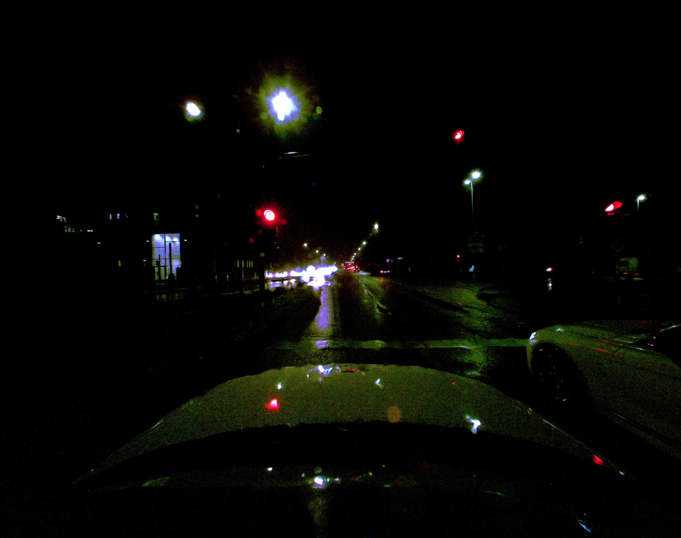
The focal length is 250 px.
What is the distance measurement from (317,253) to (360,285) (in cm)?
2256

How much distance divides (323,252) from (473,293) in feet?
99.2

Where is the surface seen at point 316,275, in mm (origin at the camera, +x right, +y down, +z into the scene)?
(-5031, 1466, 45253)

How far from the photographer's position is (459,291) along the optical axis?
14544 mm

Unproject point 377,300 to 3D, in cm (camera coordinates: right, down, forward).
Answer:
(152, 153, 1192)

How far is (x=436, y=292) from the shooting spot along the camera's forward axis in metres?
14.7

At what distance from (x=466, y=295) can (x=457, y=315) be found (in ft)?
19.0

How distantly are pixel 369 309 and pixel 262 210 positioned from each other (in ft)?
17.1

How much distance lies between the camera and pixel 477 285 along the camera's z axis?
59.9 ft

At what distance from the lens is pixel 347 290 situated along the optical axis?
55.8 ft

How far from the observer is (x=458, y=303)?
33.9ft

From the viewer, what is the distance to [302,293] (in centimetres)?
1335

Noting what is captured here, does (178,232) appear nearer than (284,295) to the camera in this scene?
No

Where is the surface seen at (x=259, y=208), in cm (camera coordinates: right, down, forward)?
(-295, -200, 882)

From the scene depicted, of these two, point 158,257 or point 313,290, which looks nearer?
point 313,290

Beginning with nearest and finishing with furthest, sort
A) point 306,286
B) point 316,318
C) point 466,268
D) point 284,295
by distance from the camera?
point 316,318
point 284,295
point 306,286
point 466,268

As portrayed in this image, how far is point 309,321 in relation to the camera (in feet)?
24.7

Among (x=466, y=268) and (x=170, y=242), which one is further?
(x=466, y=268)

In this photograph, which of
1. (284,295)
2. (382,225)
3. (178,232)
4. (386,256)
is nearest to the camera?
(284,295)

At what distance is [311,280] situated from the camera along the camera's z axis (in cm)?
1675

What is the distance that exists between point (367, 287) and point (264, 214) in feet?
37.8

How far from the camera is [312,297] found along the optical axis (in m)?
13.2

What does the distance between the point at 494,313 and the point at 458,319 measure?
1.67 meters
